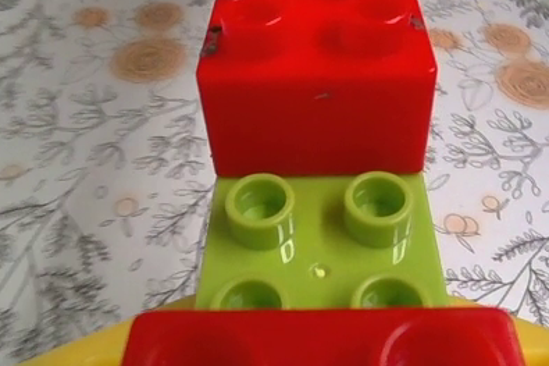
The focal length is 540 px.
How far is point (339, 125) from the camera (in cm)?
7.8
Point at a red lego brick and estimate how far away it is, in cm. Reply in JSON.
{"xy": [317, 68], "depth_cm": 7.4}
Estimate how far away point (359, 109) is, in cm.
7.6
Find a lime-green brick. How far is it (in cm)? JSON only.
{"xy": [293, 242], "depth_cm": 7.8}
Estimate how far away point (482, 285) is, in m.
0.198
